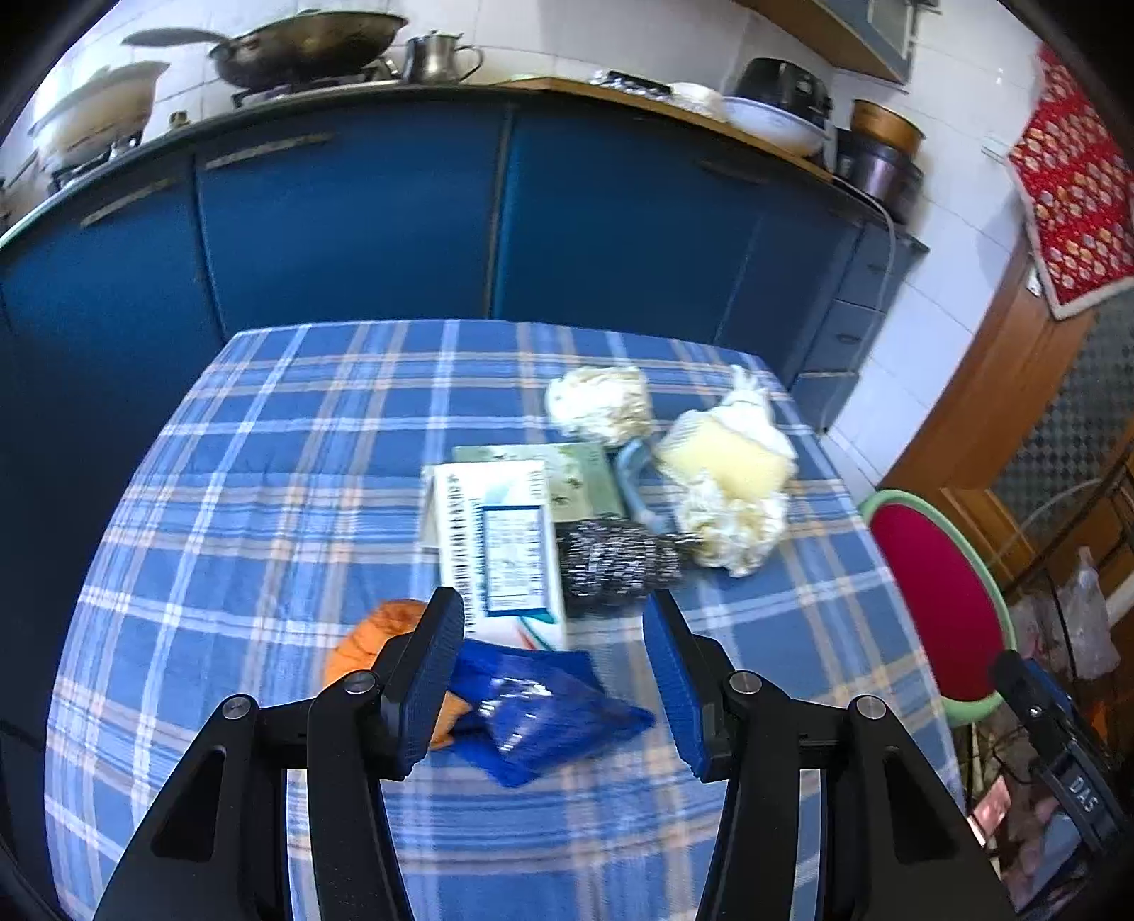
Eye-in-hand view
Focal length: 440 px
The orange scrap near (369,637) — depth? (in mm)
157 mm.

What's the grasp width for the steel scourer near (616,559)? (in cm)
3.9 cm.

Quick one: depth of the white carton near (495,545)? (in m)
0.185 m.

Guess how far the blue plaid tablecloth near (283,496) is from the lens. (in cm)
23.1 cm.

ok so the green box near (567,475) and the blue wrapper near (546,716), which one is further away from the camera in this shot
The green box.

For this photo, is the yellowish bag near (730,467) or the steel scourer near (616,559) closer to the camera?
The steel scourer.

